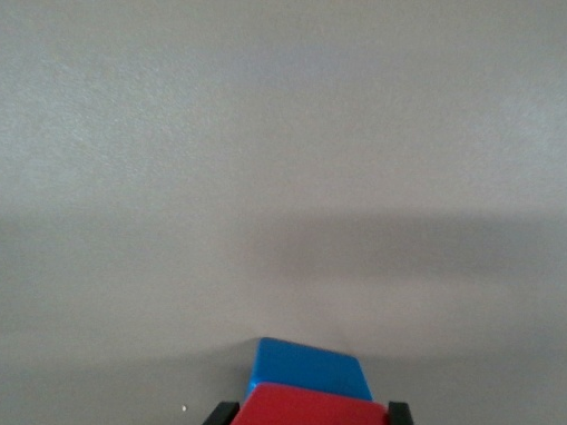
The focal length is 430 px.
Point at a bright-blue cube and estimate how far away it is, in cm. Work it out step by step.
Position in the image: (313, 368)
Edges: (251, 367), (362, 370)
Apparent size = √((362 - 251)² + (370 - 367)²) = 111 px
Actual size ≈ 5.2 cm
Distance from the camera = focal length × actual size / apparent size = 430 × 5.2 / 111 = 20.1 cm
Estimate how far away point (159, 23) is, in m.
0.176
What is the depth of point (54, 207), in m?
0.185
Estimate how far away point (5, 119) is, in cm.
17.7
